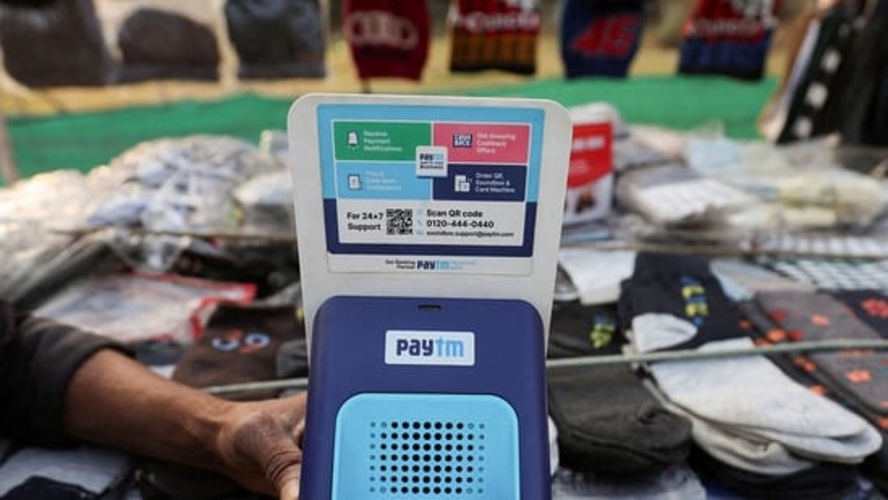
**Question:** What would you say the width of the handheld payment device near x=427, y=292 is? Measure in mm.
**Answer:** about 92 mm

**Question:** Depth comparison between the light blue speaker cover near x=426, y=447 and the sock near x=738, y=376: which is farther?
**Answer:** the sock

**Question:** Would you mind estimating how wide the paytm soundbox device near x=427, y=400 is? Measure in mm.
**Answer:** about 87 mm

